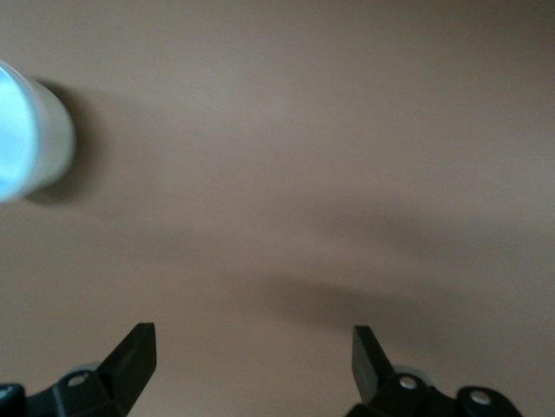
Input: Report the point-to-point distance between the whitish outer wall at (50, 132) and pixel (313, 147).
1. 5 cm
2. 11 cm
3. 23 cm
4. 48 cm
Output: 3.
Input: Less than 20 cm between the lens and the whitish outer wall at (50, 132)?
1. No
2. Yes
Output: 1.
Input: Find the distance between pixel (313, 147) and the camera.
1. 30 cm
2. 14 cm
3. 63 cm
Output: 1.
